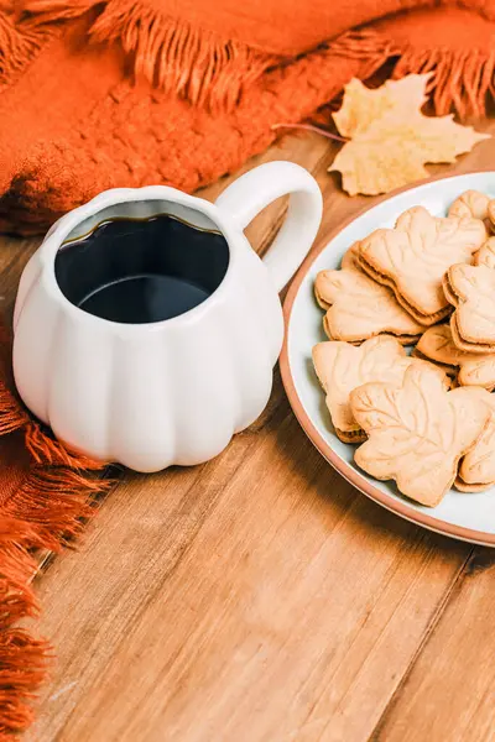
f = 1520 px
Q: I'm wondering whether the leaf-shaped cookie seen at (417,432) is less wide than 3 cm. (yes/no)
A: No
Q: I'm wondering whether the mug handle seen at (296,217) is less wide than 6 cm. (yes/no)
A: Yes
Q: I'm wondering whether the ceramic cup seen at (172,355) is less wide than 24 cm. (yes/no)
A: Yes
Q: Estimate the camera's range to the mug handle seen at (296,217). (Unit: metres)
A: Estimated at 0.674 m.
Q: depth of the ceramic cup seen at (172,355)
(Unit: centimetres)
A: Estimated at 60.0 cm.
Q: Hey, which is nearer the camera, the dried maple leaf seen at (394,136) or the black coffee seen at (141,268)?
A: It looks like the black coffee is nearer.
